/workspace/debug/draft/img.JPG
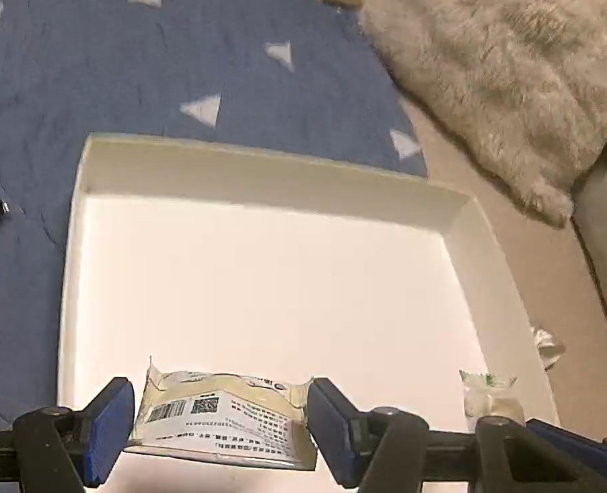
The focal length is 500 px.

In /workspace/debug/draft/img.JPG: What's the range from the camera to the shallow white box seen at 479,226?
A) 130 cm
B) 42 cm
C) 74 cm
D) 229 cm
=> B)
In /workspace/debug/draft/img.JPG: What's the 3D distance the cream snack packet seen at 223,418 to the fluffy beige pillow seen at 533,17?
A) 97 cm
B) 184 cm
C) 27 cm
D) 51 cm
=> D)
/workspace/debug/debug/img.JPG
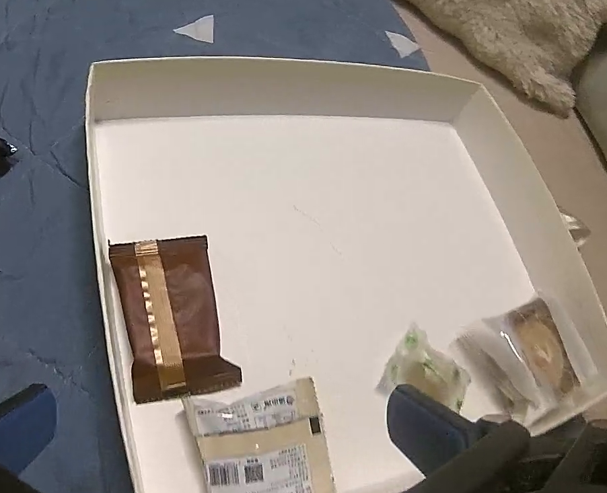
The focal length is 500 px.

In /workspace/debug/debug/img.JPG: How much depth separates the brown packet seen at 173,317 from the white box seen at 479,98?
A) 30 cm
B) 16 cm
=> B)
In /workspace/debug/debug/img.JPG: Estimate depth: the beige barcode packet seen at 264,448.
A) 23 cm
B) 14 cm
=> A)
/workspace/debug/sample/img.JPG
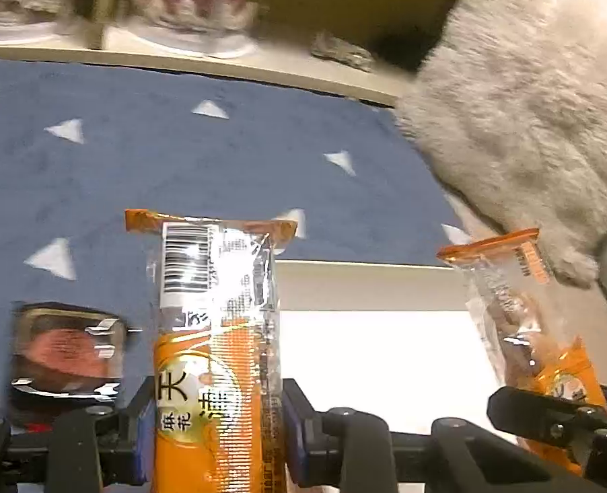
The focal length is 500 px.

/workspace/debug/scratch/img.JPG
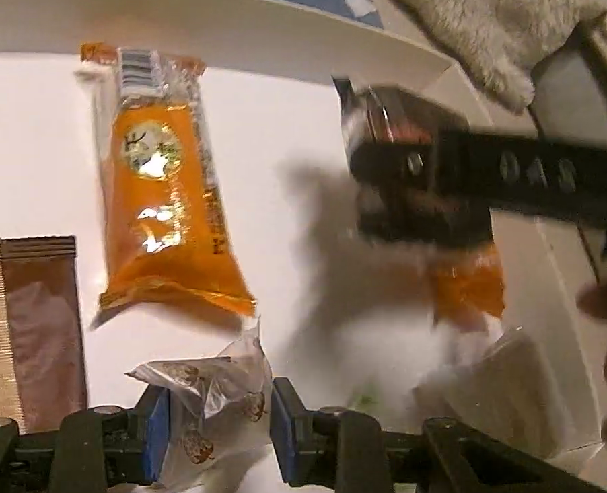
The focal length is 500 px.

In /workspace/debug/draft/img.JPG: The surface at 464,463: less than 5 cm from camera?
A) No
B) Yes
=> A)
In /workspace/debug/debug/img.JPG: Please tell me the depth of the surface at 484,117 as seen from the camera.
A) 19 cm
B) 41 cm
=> B)
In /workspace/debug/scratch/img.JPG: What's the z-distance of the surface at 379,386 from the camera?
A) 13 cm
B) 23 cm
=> B)
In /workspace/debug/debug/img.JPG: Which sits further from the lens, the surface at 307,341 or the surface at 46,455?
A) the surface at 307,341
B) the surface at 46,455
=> A)
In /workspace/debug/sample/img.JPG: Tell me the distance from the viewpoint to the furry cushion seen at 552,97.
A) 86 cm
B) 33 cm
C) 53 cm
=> C)
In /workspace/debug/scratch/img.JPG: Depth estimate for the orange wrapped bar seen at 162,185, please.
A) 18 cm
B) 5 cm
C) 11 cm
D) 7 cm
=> A)
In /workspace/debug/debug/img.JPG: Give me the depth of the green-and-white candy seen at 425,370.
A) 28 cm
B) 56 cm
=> A)
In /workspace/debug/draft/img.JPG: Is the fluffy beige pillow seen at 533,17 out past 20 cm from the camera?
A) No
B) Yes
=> B)
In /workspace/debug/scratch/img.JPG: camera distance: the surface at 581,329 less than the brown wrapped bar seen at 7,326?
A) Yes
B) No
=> B)
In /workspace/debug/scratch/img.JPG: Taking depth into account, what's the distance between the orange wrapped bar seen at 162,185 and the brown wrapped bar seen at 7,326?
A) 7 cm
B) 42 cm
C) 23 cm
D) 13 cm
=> A)
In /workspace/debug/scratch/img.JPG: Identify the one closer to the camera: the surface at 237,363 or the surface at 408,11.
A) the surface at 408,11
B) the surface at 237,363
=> B)
